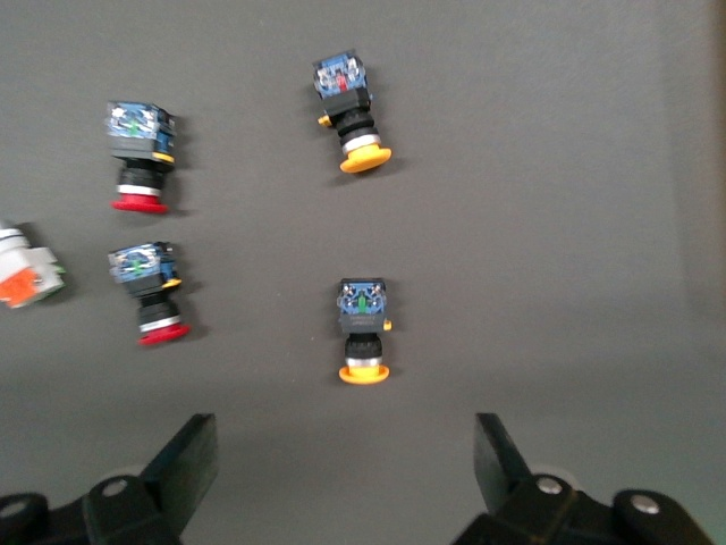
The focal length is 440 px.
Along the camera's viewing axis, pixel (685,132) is 13 inches out.
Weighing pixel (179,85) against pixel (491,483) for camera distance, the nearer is pixel (491,483).
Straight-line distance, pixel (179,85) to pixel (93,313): 8 inches.
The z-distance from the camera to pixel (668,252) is 14 inches.
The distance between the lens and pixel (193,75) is 13 inches.
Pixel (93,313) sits 14 inches from the camera.
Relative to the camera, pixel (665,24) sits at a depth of 13 inches.
